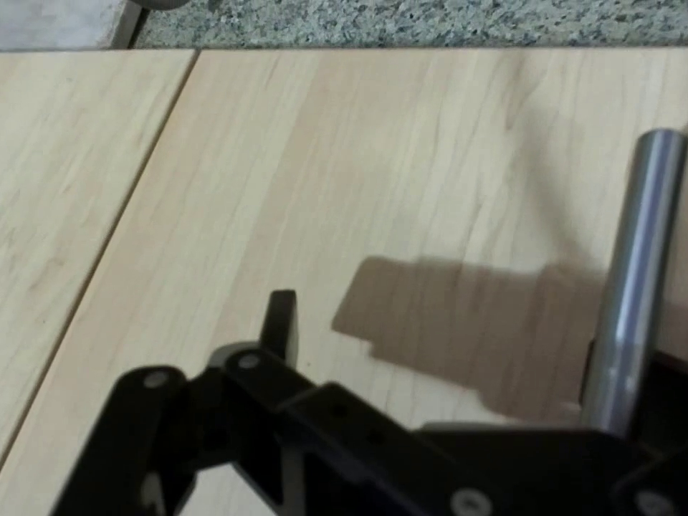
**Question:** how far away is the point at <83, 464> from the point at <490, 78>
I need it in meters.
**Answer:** Around 0.169 meters, point to point.

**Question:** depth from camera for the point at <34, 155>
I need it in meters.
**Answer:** I'd say 0.282 meters.

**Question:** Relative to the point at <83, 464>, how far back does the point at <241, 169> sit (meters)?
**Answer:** Around 0.132 meters, I think.

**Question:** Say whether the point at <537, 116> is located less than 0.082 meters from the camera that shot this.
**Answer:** No.

